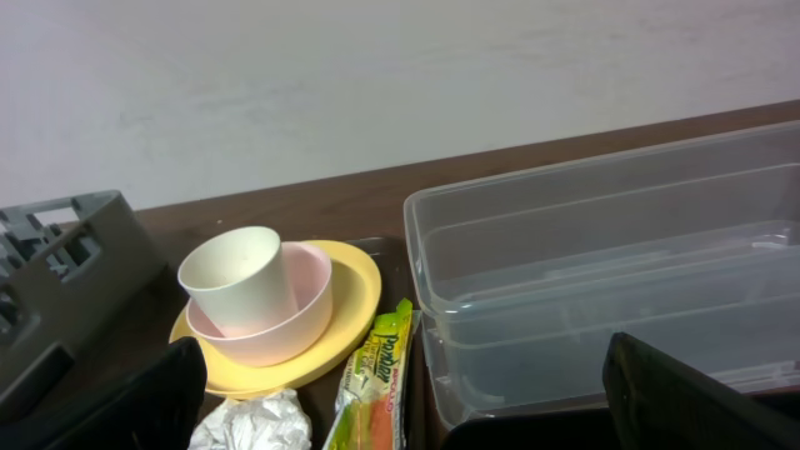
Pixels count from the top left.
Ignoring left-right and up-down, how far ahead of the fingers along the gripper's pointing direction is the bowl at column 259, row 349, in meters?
0.158 m

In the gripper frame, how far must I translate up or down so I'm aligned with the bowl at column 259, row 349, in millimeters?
Down by 135 mm

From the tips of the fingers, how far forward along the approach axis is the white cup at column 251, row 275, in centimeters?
16.3 cm

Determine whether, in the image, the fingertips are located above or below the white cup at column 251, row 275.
Below

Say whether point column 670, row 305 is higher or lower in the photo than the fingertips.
Higher

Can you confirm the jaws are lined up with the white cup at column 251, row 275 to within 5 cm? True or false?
False

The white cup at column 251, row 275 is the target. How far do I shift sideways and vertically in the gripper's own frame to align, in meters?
Left by 0.099 m; down by 0.075 m

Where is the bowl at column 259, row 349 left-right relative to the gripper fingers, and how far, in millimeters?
Left by 101 mm

